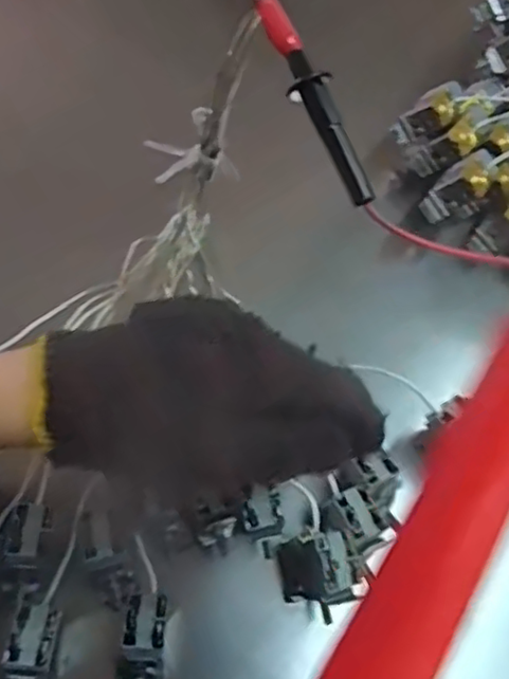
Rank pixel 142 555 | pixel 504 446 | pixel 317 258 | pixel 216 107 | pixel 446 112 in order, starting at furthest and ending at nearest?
pixel 317 258 → pixel 446 112 → pixel 216 107 → pixel 142 555 → pixel 504 446

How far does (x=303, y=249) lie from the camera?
624mm

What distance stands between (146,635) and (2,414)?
0.479 ft

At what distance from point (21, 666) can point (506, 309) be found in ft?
1.362

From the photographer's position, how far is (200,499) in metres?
0.381

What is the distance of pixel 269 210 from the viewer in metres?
0.625

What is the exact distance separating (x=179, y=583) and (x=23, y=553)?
0.108 meters

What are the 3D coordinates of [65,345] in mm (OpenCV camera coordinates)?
(-83, 2, 297)

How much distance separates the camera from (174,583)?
1.452 feet

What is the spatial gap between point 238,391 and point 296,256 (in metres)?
0.358

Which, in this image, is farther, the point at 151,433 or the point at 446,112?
the point at 446,112

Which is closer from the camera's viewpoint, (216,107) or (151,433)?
(151,433)

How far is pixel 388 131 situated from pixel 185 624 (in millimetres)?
411

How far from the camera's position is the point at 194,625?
445 millimetres

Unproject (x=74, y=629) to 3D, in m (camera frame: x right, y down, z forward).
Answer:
(-0.113, 0.183, 0.439)

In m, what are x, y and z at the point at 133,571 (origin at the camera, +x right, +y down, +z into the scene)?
(-0.068, 0.132, 0.391)

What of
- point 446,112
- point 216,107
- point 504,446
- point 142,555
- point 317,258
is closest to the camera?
point 504,446

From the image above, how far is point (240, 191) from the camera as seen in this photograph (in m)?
0.624

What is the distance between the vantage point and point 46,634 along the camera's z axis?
14.51 inches

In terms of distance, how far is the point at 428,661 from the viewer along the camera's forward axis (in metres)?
0.163

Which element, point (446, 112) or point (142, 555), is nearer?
point (142, 555)

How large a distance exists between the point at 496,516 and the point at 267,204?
507mm

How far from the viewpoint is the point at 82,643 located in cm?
44.1
